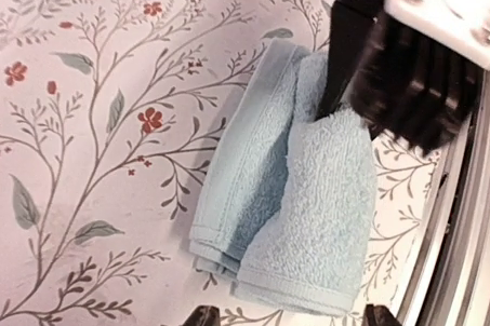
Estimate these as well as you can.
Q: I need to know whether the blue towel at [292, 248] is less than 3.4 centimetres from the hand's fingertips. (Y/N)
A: N.
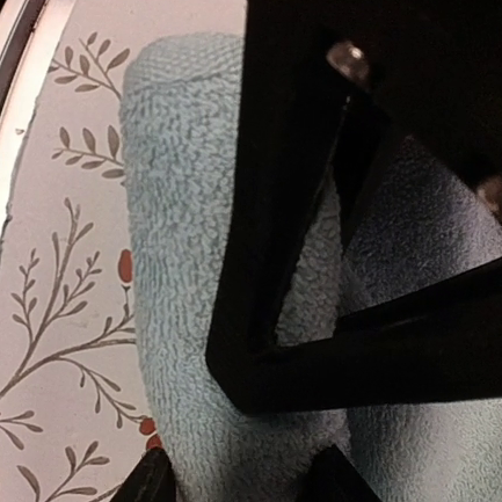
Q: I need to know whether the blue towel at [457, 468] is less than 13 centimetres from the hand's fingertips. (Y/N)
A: Y.
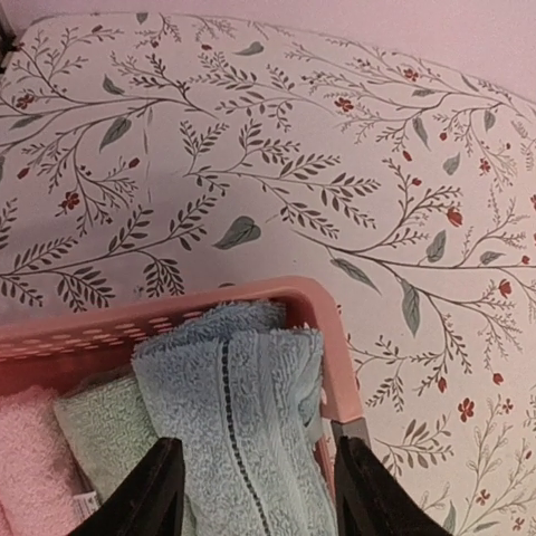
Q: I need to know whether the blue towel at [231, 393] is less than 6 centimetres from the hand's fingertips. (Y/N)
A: Y.
